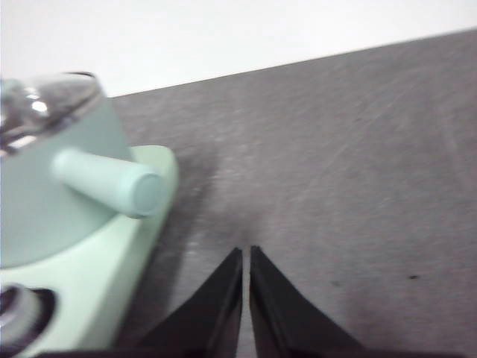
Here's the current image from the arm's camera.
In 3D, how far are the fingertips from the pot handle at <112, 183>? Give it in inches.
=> 4.0
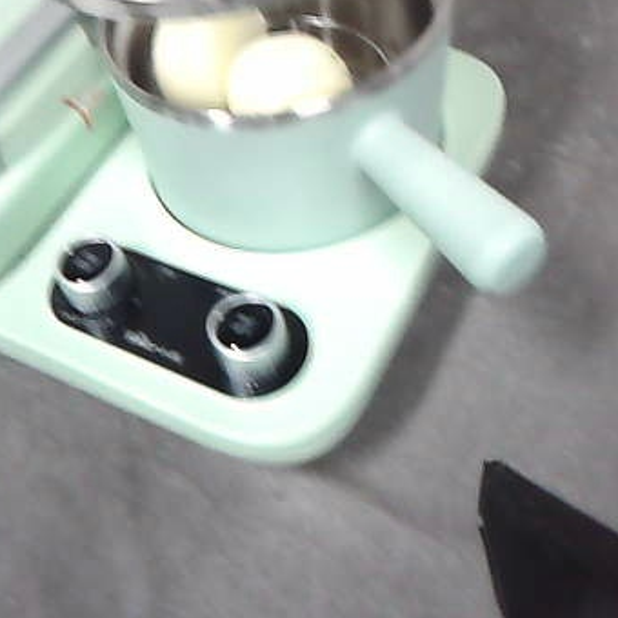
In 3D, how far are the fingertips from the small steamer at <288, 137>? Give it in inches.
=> 9.0
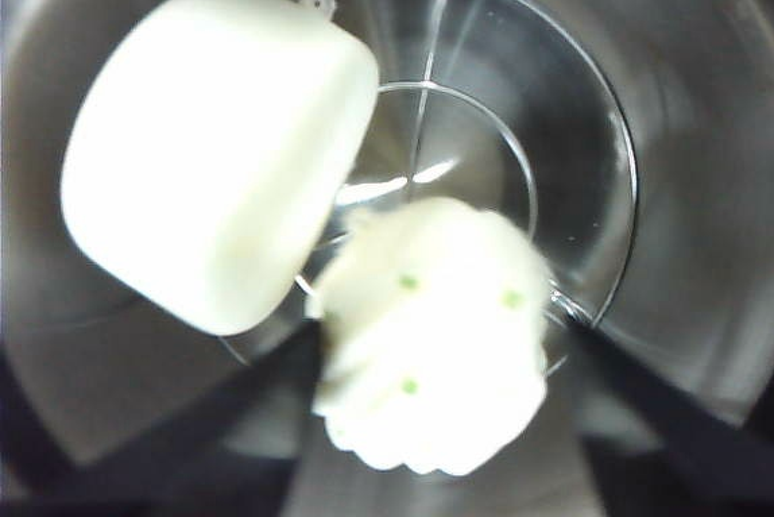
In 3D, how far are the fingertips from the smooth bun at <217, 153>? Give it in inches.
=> 2.3
